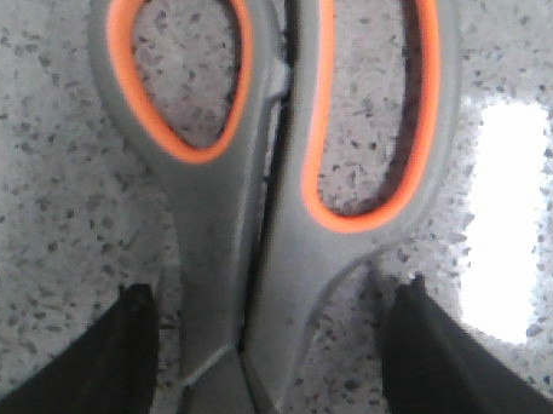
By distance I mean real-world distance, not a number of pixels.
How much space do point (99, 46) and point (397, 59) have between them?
63mm

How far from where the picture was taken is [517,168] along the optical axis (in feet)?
0.413

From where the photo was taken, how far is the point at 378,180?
0.129 meters

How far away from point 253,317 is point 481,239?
0.050 m

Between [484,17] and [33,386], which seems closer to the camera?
[33,386]

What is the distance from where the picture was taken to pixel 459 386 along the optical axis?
0.083 m

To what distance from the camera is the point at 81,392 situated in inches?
3.07

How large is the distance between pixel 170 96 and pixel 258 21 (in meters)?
0.027

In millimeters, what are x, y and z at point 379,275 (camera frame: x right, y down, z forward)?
(22, 15, 130)

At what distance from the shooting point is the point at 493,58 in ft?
0.411

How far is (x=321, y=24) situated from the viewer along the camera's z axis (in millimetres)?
118

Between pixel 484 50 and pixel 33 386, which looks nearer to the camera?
pixel 33 386

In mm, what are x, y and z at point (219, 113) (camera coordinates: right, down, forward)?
(-13, -21, 131)

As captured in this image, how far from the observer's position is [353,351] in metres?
0.131

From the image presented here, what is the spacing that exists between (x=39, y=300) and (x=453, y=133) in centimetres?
9.6

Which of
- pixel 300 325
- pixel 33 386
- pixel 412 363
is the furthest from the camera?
pixel 300 325

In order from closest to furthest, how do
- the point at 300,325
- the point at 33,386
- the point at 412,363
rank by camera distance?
the point at 33,386 < the point at 412,363 < the point at 300,325

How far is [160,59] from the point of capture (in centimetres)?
13.1

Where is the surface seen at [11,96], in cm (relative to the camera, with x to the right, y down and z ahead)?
(-6.0, -2.5, 13.4)

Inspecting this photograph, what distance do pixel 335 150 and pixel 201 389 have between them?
56 mm

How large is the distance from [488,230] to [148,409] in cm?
7.6

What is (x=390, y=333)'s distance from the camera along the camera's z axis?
11.6cm

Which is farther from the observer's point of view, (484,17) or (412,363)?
(484,17)
